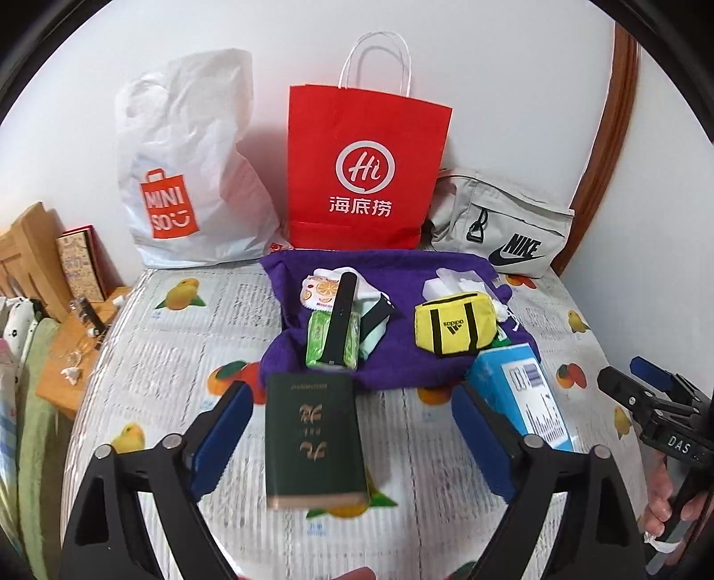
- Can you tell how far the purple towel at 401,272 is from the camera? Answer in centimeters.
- ~44 cm.
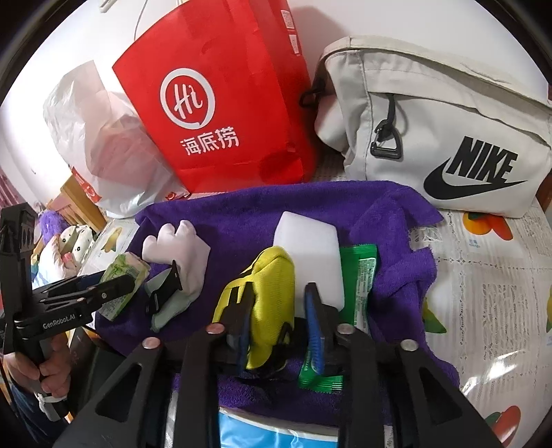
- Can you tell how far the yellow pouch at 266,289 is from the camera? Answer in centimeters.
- ~10 cm.
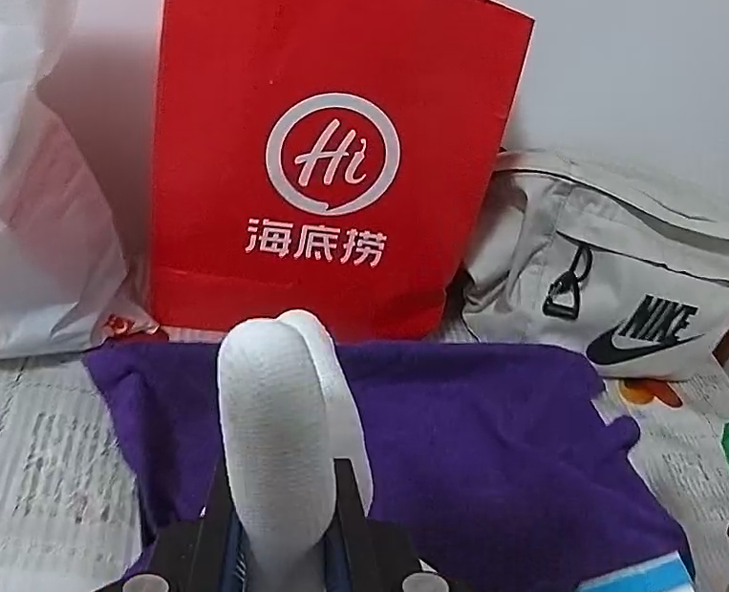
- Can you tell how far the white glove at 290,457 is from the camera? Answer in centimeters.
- ~9 cm.
